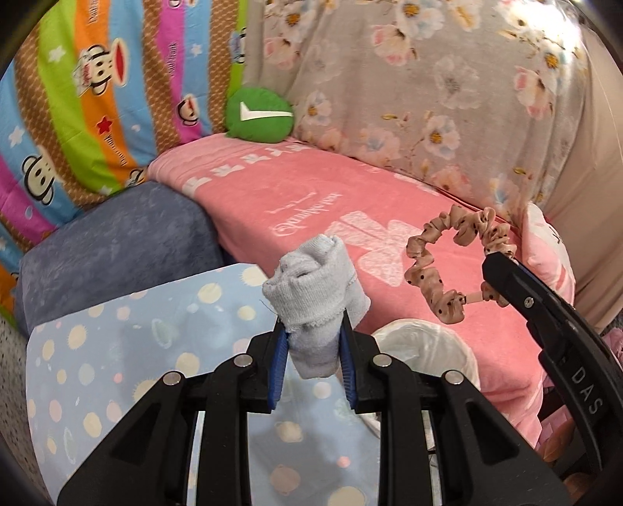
Question: How far is the spot at [258, 350] to the desk at pixel [116, 350], in centimetres?
Answer: 42.8 cm

Question: How far is the spot at [250, 273] to the pink bed at pixel [319, 202], in centimetres?
Answer: 30.4 cm

Question: How far is the sock at pixel [311, 288] to the bin at pixel [424, 346], in centimetres?
Answer: 45.5 cm

Question: How far is the spot at [325, 89] to the spot at [153, 269], in centimetres?
Answer: 99.4 cm

Question: How far is the spot at [417, 258] to the spot at [261, 429], in centimetres?
Answer: 31.9 cm

Question: Is the sock at pixel [311, 288] set back farther from the camera than the pink bed at pixel [319, 202]? Yes or no?
Answer: No

